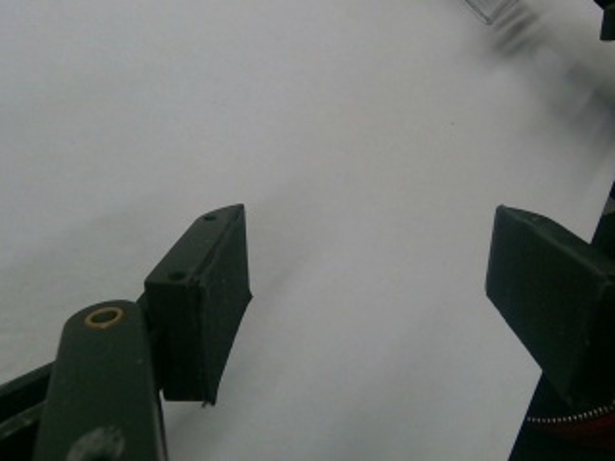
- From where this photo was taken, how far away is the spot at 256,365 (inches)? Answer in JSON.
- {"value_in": 5.7}
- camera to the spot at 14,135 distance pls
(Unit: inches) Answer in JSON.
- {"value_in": 5.8}
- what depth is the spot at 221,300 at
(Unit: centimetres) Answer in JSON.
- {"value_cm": 8.1}
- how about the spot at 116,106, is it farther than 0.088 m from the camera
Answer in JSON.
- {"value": true}
